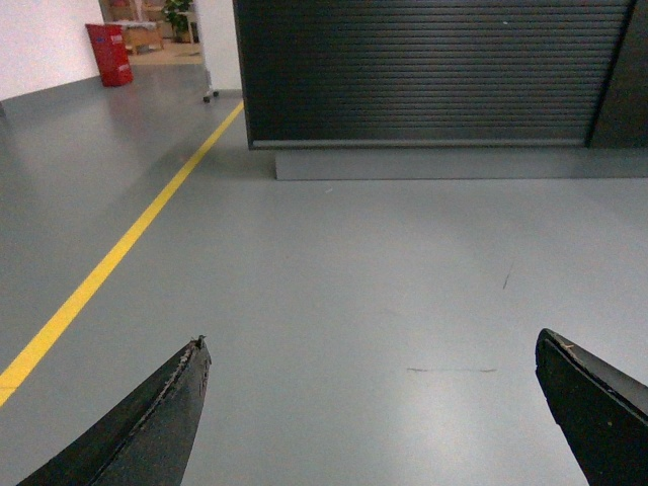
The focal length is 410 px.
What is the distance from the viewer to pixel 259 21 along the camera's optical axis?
1402mm

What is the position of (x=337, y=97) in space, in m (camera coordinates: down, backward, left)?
(-0.572, -1.516, -0.012)

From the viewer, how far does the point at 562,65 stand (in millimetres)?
1455

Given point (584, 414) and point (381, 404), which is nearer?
point (584, 414)

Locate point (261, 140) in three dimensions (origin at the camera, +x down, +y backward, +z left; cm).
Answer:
(-43.6, -160.1, 28.6)

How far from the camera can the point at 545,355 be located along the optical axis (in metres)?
0.095

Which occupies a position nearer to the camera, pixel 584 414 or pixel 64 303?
pixel 584 414

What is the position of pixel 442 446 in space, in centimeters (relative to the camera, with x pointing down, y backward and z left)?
(33.8, -69.6, -18.7)

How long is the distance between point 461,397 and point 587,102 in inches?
52.00

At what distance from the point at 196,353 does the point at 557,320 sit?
3.433 ft

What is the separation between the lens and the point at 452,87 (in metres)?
1.493

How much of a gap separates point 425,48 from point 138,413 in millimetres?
1590

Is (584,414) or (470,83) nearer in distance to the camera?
(584,414)

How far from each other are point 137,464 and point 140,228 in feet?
4.650

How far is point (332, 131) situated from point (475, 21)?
24.31 inches

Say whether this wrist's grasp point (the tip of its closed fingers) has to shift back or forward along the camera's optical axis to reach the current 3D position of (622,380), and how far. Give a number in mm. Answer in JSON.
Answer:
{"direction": "back", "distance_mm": 22}

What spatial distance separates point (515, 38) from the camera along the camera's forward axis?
1416 mm

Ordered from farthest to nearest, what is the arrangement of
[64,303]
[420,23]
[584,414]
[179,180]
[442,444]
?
[179,180] → [420,23] → [64,303] → [442,444] → [584,414]

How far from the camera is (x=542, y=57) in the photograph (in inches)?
56.81

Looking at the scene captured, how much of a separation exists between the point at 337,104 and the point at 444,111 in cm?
40.6

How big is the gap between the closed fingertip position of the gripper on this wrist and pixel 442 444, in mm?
699

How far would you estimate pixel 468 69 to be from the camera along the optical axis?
146.4 cm

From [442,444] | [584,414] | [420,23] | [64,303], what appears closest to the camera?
[584,414]

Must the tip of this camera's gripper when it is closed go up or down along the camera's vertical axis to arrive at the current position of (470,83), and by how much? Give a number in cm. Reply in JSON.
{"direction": "up", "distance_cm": 63.7}

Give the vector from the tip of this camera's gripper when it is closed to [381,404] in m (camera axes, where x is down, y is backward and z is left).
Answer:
(0.269, -0.667, -0.080)

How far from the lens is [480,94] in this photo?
1.504 m

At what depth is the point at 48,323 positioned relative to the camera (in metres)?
0.948
